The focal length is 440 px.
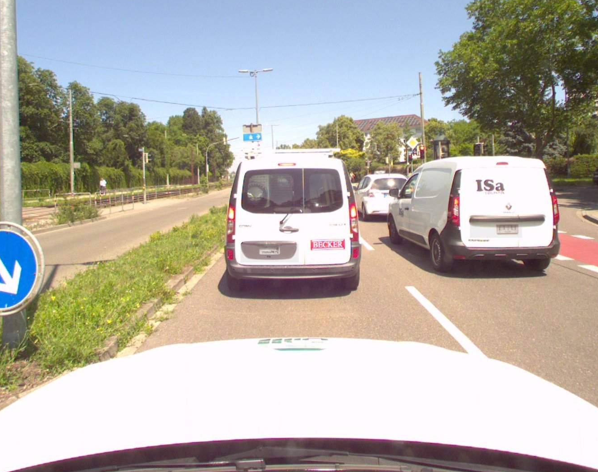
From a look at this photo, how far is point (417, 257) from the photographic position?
8.06 m

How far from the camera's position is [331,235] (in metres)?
5.44

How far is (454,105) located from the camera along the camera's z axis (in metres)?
42.0

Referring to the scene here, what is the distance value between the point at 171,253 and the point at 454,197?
4677mm

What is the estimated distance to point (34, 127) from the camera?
41748 mm

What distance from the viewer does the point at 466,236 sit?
20.9 feet

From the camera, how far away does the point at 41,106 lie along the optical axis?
1597 inches

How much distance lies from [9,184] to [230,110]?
1871 cm

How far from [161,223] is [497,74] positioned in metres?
32.4

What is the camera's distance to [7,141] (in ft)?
131

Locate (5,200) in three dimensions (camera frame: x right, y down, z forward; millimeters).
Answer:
(-22320, -2715, 32231)

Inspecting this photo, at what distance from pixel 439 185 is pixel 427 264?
1.39m

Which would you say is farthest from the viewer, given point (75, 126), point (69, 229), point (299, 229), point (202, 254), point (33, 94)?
point (75, 126)

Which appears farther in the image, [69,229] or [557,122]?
[557,122]

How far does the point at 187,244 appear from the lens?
26.5 feet

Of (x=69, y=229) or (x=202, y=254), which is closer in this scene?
(x=202, y=254)

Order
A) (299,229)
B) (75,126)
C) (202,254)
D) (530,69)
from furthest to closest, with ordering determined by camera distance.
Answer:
(75,126)
(530,69)
(202,254)
(299,229)

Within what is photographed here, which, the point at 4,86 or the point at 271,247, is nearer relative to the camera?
the point at 271,247

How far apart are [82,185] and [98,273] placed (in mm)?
43750

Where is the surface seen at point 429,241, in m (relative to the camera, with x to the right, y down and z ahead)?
(2.12, 0.06, 7.29)

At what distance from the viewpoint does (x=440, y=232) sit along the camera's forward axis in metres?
6.59

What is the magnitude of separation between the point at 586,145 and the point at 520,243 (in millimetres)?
78584

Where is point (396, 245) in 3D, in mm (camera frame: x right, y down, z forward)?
(2045, 147, 9500)
